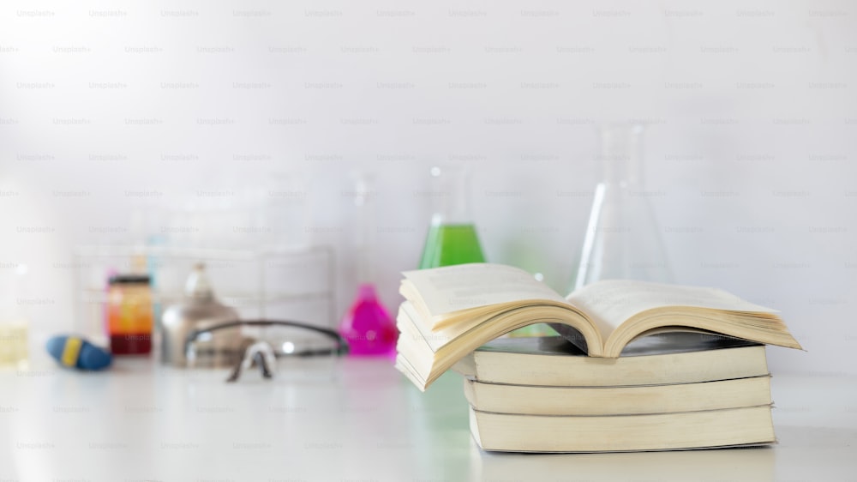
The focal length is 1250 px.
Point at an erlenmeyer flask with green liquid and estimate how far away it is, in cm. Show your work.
Position in the image: (451, 220)
Edge pixels: (450, 165), (451, 264)
Apparent size = √((451 − 450)² + (264 − 165)²) = 99 px
True size ≈ 8.8 cm
Depth = focal length × true size ÷ apparent size = 1250 × 8.8 ÷ 99 = 111.1 cm
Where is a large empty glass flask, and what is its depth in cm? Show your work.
Position in the image: (622, 216)
Edge pixels: (622, 123), (624, 278)
Apparent size = √((624 − 622)² + (278 − 123)²) = 155 px
True size ≈ 13.2 cm
Depth = focal length × true size ÷ apparent size = 1250 × 13.2 ÷ 155 = 106.5 cm
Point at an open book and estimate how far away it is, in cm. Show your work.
Position in the image: (578, 315)
Edge pixels: (397, 318), (774, 311)
Apparent size = √((774 − 397)² + (318 − 311)²) = 377 px
True size ≈ 23.8 cm
Depth = focal length × true size ÷ apparent size = 1250 × 23.8 ÷ 377 = 78.9 cm
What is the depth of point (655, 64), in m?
1.140
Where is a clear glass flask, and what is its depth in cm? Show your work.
Position in the image: (366, 303)
Edge pixels: (359, 172), (371, 354)
Apparent size = √((371 − 359)² + (354 − 172)²) = 182 px
True size ≈ 17.2 cm
Depth = focal length × true size ÷ apparent size = 1250 × 17.2 ÷ 182 = 118.1 cm
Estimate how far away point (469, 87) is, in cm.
119.0
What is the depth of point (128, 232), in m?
1.267
